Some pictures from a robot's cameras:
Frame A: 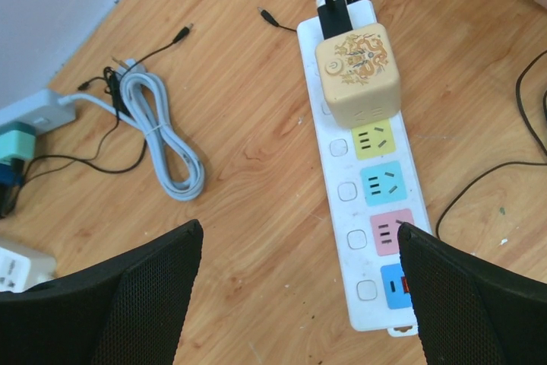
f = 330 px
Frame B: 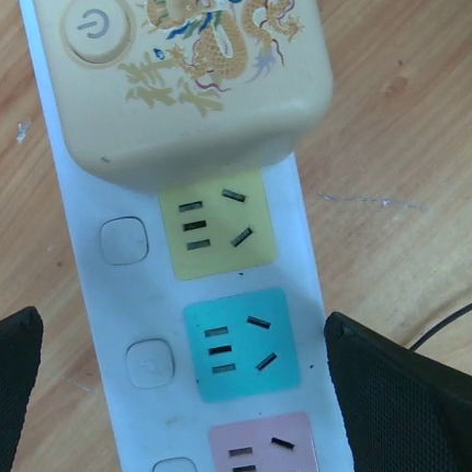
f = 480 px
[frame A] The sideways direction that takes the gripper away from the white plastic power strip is left.
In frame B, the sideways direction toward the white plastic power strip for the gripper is left.
